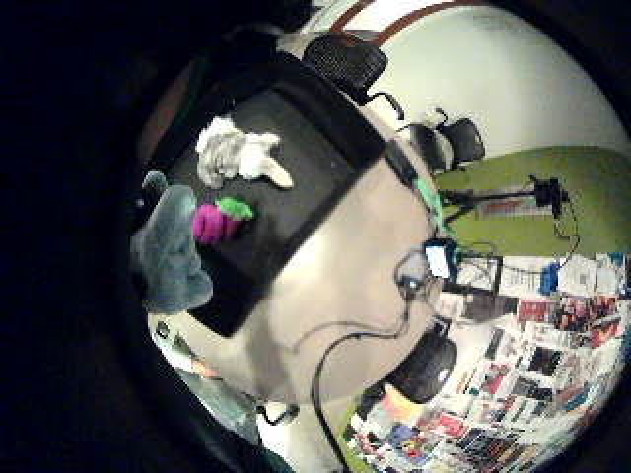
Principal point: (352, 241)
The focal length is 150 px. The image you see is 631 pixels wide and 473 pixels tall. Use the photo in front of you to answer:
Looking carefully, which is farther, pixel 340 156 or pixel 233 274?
pixel 340 156

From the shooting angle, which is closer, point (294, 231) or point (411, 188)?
point (294, 231)

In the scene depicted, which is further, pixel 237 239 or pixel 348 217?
pixel 348 217

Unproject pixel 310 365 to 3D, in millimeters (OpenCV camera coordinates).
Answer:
(-105, 306, 288)

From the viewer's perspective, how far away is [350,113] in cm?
23.5

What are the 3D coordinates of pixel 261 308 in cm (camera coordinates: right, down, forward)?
(-18.5, 13.5, 25.3)

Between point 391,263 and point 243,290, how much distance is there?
37.1 cm

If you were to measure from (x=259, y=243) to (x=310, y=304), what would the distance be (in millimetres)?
167

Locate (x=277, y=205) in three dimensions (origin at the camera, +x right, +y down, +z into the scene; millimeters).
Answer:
(-156, -73, 279)

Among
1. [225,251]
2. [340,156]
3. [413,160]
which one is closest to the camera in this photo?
[225,251]

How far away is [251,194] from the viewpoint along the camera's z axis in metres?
0.25

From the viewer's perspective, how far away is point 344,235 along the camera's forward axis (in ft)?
1.14

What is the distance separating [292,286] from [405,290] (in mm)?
337

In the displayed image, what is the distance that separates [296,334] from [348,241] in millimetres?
244

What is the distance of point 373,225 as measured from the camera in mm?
391

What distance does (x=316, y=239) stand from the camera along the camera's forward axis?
1.028ft

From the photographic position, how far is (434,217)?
0.53m

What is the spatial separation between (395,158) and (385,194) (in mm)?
115

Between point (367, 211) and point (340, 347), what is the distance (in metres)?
0.36

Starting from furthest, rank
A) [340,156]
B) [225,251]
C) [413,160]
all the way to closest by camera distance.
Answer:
[413,160] → [340,156] → [225,251]

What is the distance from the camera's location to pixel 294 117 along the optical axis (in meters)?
0.29

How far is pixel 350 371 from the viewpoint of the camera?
1.123 ft

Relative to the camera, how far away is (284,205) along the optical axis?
0.29 metres
